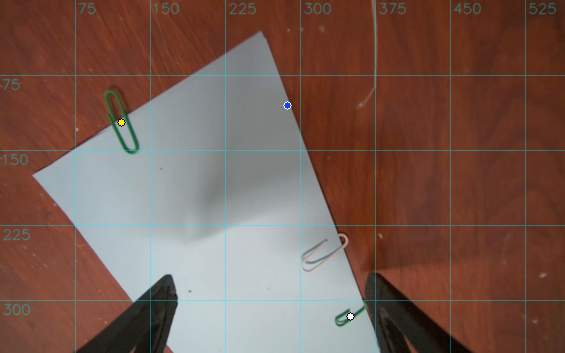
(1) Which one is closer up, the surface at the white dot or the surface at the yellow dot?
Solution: The surface at the yellow dot
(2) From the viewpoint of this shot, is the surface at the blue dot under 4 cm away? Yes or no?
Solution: No
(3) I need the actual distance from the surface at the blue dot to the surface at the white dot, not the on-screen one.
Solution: ~12 cm
